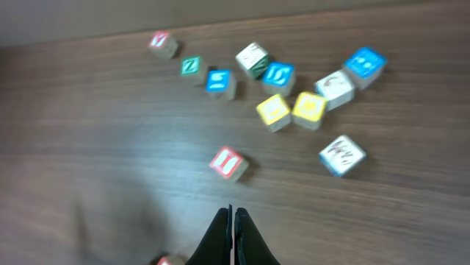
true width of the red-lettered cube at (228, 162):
4 centimeters
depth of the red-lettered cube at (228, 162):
28 centimeters
